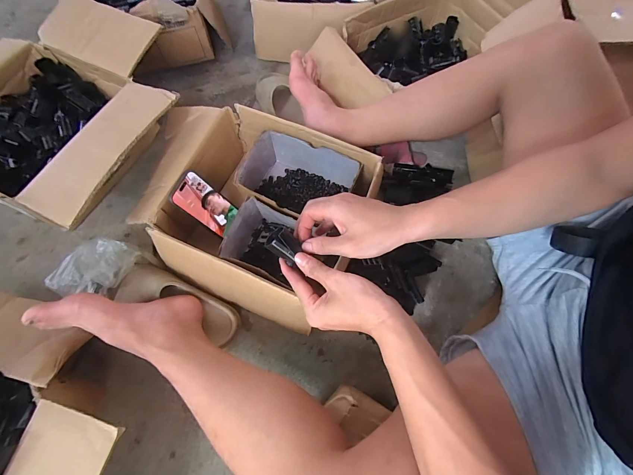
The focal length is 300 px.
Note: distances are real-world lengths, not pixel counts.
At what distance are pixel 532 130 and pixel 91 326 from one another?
2.325ft

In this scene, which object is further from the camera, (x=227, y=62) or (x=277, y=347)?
(x=227, y=62)

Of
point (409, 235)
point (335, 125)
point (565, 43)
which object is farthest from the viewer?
point (335, 125)

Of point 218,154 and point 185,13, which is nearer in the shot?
point 218,154

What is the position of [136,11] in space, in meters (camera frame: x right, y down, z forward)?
(-0.417, -0.523, 0.687)

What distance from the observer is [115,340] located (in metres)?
0.437

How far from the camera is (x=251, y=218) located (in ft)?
1.897

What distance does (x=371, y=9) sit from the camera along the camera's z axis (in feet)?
2.330

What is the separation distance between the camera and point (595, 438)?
0.330 meters

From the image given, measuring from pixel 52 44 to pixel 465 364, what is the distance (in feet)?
3.317

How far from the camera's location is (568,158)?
323 mm

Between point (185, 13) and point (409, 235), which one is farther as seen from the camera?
point (185, 13)

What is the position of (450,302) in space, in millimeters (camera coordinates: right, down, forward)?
(260, 126, 575)

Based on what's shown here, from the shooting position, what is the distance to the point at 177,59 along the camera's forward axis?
78.8cm

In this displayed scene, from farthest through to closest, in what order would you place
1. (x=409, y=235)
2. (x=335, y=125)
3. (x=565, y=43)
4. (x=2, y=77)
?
(x=2, y=77)
(x=335, y=125)
(x=565, y=43)
(x=409, y=235)

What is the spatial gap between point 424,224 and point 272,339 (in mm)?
351

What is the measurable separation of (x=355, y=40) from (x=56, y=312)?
0.841 metres

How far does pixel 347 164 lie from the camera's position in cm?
57.9

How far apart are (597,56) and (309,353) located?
610 millimetres

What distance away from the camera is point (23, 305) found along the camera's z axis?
0.502 meters

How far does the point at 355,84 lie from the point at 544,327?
570 mm

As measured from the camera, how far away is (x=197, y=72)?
81.3cm

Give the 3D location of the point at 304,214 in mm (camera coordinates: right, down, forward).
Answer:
(-16, -30, 376)
